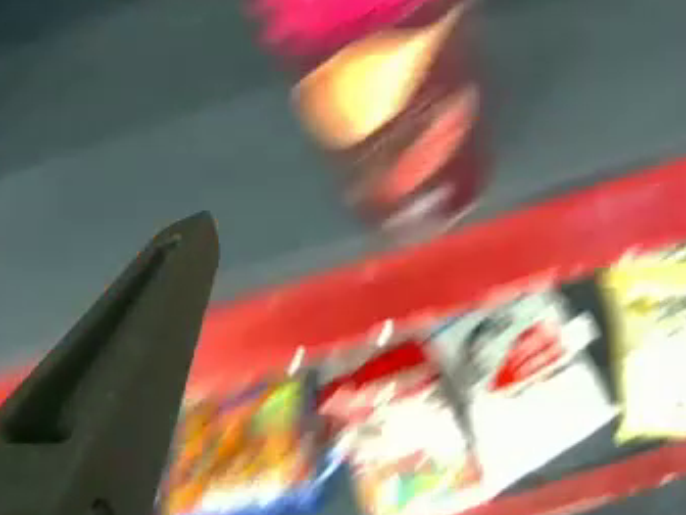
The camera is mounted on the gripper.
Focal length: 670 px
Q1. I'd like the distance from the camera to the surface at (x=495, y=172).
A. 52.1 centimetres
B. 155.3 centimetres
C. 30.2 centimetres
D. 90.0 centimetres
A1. C.

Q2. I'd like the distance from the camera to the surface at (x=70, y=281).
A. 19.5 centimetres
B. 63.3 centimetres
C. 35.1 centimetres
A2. C.

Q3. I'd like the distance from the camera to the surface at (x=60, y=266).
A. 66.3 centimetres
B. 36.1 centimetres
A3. B.

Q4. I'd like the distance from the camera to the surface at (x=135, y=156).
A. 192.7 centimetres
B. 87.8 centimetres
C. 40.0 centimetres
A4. C.

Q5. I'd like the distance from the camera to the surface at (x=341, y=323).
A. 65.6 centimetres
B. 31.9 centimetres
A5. B.

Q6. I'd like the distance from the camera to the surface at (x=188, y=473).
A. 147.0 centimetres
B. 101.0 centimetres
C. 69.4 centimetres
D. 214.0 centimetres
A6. C.

